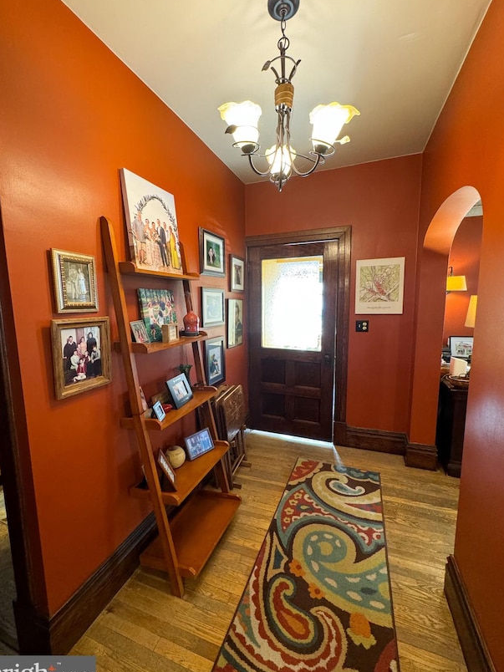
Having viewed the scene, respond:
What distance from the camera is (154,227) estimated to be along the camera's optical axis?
1683 mm

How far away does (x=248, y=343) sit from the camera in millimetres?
3273

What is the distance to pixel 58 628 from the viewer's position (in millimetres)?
1177

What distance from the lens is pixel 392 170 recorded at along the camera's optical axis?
261 centimetres

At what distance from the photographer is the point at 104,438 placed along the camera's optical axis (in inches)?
55.3

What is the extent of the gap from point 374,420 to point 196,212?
2.58m

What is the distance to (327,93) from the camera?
1763 mm

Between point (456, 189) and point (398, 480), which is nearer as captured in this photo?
point (456, 189)

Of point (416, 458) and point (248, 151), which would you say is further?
point (416, 458)

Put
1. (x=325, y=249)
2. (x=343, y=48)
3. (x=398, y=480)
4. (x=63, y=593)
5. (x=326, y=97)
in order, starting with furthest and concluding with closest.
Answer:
(x=325, y=249)
(x=398, y=480)
(x=326, y=97)
(x=343, y=48)
(x=63, y=593)

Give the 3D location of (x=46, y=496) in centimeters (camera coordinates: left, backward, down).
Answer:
(85, -114, 66)

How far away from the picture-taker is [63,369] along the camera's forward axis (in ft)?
3.83

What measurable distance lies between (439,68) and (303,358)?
7.61 feet

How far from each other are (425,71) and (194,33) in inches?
49.9

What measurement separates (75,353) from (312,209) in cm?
255

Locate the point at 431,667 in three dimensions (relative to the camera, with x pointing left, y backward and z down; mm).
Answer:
(-740, -1172, 1368)

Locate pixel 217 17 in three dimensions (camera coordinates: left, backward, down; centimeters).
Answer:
(16, -128, -144)

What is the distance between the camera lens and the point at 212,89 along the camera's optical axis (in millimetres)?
1707

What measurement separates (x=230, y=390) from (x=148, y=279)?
4.03ft

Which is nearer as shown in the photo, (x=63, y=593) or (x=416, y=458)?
(x=63, y=593)

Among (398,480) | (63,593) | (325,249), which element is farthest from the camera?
(325,249)

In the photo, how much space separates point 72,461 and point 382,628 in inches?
63.3

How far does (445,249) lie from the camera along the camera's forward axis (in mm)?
2402
